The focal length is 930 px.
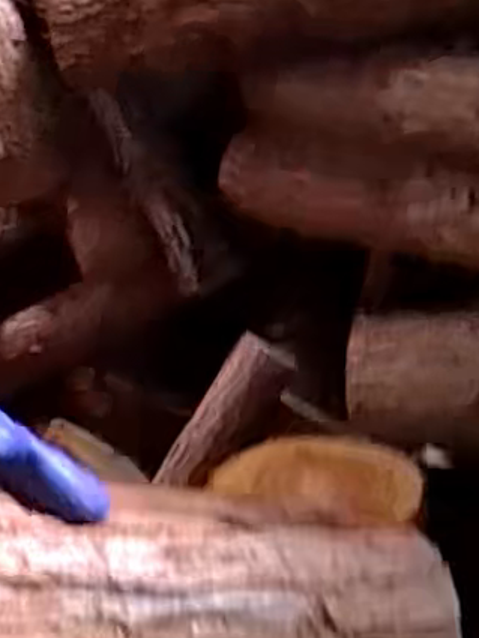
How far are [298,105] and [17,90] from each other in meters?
0.294

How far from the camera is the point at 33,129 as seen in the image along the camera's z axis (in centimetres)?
91.1

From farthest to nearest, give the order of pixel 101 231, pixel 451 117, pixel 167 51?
pixel 101 231, pixel 167 51, pixel 451 117

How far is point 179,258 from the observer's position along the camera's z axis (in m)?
0.955

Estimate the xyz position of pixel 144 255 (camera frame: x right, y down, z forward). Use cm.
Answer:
(-10.0, -6.7, 98.0)

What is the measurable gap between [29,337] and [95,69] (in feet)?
1.082

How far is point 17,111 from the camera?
2.994ft

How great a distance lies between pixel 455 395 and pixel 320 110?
0.919 ft

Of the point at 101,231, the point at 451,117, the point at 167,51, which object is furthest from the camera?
the point at 101,231

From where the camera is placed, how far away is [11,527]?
41.0 centimetres

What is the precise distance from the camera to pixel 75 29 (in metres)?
0.849

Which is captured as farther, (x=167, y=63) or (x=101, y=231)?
(x=101, y=231)

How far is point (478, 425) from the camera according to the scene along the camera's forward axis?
77.1 centimetres

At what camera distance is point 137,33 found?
0.834 m

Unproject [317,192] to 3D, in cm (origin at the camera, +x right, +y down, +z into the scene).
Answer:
(7.5, -12.2, 89.9)

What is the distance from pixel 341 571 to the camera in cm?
49.6

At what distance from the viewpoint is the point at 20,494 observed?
1.398 ft

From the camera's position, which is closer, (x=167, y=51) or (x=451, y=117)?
(x=451, y=117)

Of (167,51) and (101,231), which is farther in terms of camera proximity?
(101,231)

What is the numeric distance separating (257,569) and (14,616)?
0.405 feet

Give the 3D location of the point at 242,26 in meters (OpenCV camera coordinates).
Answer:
(0.004, -0.264, 0.817)

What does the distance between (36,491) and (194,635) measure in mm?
94

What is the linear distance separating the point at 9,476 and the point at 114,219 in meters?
0.554
